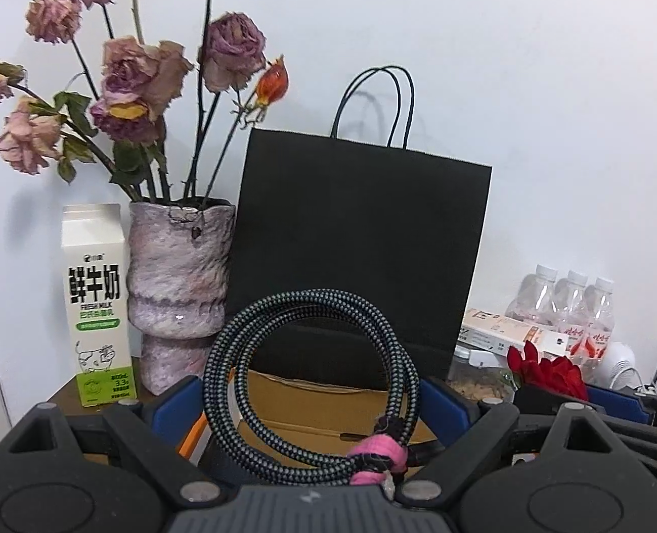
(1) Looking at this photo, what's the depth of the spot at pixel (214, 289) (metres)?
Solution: 0.401
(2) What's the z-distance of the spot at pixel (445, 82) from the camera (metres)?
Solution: 0.442
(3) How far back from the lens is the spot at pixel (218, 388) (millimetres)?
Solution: 136
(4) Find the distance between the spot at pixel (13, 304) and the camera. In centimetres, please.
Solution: 51.7
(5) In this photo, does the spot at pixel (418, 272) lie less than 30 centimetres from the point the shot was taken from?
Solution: No
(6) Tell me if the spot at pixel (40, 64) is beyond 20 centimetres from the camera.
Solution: Yes
